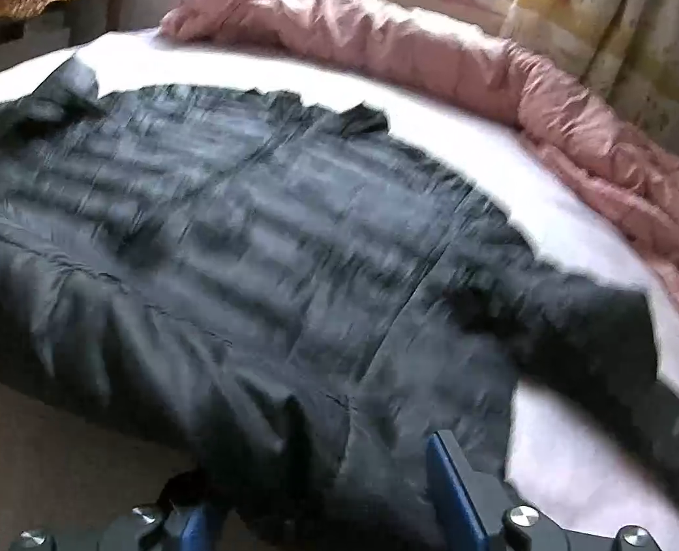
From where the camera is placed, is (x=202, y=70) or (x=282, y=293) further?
(x=202, y=70)

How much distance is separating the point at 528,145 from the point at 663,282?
412 millimetres

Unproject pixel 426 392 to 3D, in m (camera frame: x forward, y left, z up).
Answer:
(0.240, -0.055, -0.072)

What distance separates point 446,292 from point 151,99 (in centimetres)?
44.9

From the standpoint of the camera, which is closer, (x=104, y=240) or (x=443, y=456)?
(x=443, y=456)

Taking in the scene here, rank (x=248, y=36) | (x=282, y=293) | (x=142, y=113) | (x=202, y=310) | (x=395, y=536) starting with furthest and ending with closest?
(x=248, y=36) > (x=142, y=113) > (x=282, y=293) > (x=202, y=310) > (x=395, y=536)

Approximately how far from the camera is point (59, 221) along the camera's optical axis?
0.253 m

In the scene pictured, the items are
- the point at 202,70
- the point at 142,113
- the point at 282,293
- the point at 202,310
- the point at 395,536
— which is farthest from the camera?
the point at 202,70

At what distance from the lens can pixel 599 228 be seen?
0.582m

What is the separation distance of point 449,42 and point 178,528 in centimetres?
101.2

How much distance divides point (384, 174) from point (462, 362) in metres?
0.242

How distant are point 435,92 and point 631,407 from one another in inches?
32.22

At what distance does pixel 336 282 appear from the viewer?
29.4cm

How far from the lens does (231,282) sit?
25.9 cm

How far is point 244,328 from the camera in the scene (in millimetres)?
235

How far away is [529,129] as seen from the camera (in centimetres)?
79.3

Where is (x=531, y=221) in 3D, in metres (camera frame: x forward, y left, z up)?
(0.505, -0.260, 0.081)

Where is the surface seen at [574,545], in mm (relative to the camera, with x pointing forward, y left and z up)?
(60, -51, -55)

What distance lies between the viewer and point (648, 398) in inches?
11.46

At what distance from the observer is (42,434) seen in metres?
0.159

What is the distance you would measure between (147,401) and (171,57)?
85.5 centimetres

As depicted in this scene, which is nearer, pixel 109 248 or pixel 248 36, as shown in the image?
pixel 109 248

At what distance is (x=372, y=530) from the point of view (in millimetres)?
87
